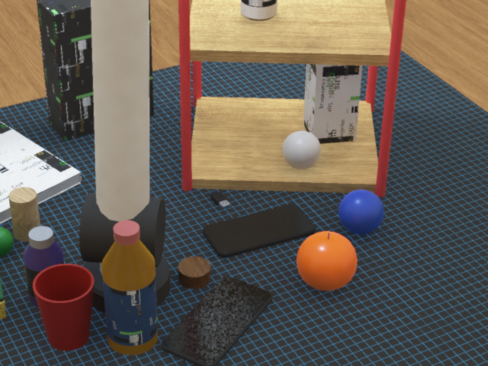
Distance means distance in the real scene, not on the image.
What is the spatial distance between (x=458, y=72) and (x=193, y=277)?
236.1cm

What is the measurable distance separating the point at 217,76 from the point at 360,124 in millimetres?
293

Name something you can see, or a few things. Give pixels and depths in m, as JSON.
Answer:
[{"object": "USB stick", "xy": [219, 200], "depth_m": 1.575}, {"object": "phone", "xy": [258, 230], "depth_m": 1.516}]

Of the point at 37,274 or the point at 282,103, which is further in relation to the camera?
the point at 282,103

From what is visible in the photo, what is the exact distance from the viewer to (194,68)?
176.1 cm

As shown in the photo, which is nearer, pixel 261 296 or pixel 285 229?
pixel 261 296

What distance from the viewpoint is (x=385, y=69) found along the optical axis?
1919mm

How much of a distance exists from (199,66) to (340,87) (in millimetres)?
255

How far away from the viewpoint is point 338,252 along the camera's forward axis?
1.385 m

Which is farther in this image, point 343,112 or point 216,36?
point 343,112

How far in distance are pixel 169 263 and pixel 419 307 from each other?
336 mm

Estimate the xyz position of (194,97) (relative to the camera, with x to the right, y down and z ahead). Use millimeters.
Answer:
(-82, -141, 1793)

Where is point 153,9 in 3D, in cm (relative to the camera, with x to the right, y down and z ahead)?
(-32.7, -62.7, 394.2)

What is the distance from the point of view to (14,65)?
140.97 inches

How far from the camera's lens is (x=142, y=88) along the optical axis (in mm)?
1267

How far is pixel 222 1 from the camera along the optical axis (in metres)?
1.607

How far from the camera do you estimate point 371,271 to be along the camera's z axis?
4.785 ft

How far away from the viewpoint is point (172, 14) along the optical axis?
12.840 feet
